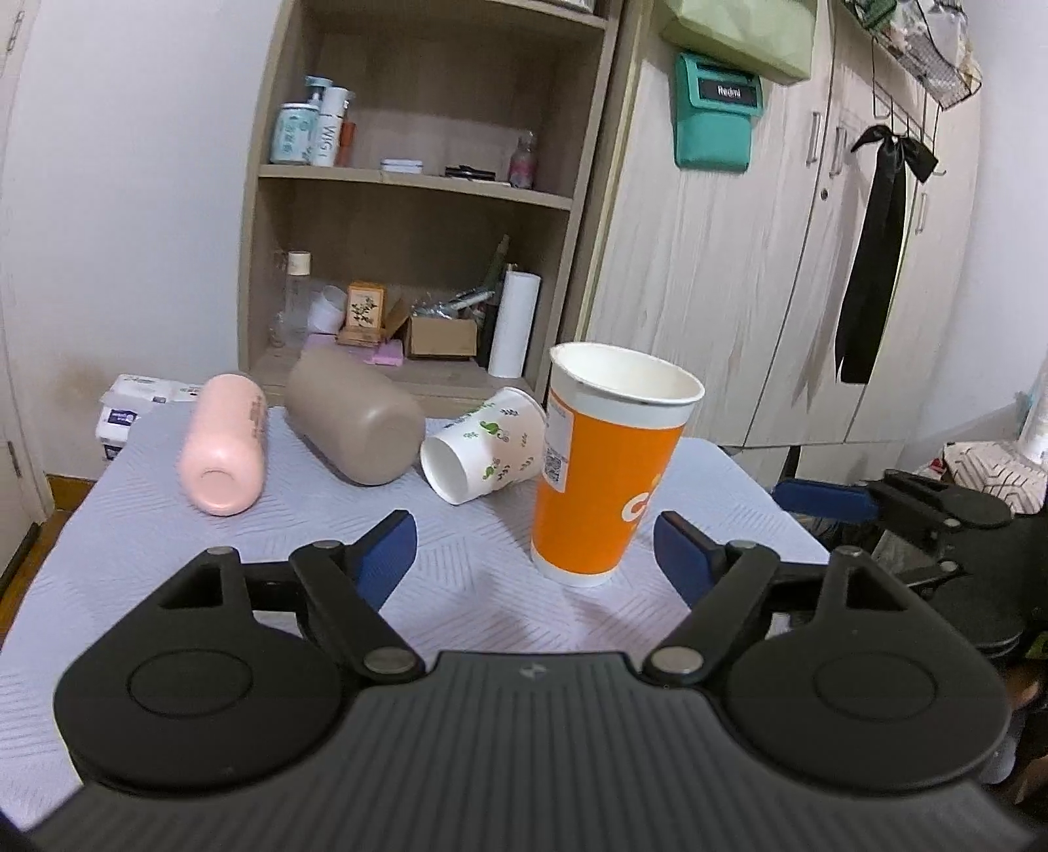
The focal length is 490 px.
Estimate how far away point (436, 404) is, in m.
0.727
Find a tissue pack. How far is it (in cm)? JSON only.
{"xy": [131, 407], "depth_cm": 67.8}
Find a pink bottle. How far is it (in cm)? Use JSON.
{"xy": [226, 453], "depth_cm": 25.1}
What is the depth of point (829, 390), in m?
0.893
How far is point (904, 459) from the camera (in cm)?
113.3
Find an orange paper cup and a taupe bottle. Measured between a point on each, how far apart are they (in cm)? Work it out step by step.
Orange paper cup: pixel (600, 469), depth ≈ 24.7 cm
Taupe bottle: pixel (357, 417), depth ≈ 30.9 cm
Offset in the image plane ≈ 15.1 cm
Depth offset = 30.9 - 24.7 = 6.2 cm
Distance = √(offset in the image plane² + depth offset²) = √(15.1² + 6.2²) = 16.3 cm
